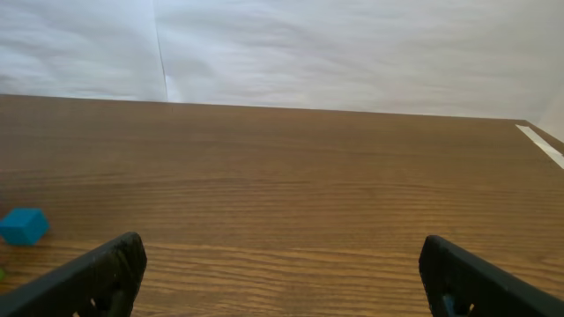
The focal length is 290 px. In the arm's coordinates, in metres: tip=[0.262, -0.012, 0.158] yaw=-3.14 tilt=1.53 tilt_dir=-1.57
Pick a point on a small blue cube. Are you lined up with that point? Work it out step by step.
Small blue cube: pixel (24, 225)
Spot straight below the gripper: below the picture
Offset right in the picture ≈ -0.256 m
Offset up in the picture ≈ 0.140 m
Picture right, in the arm's axes = (cos(yaw), sin(yaw)) = (cos(-3.14), sin(-3.14)) = (-1.000, -0.002)
Picture up, in the arm's axes = (-sin(yaw), cos(yaw)) = (0.002, -1.000)
Move = offset right · picture right + offset up · picture up = -0.256 · (-1.000, -0.002) + 0.140 · (0.002, -1.000) = (0.256, -0.139) m
New position = tip + move = (0.262, -0.012) + (0.256, -0.139) = (0.518, -0.151) m
Distance to move = √(0.256² + (-0.139)²) = 0.291 m
Lined up (within 0.02 m)? 0.291 ≥ 0.02, so no
